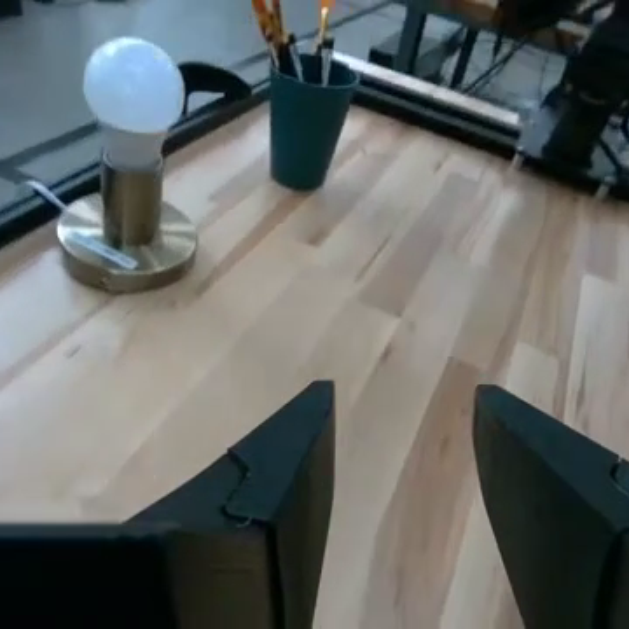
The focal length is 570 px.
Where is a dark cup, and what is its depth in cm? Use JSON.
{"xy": [308, 103], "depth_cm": 48.4}
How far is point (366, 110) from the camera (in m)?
0.740
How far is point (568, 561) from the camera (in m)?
0.068
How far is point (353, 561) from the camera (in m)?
0.282
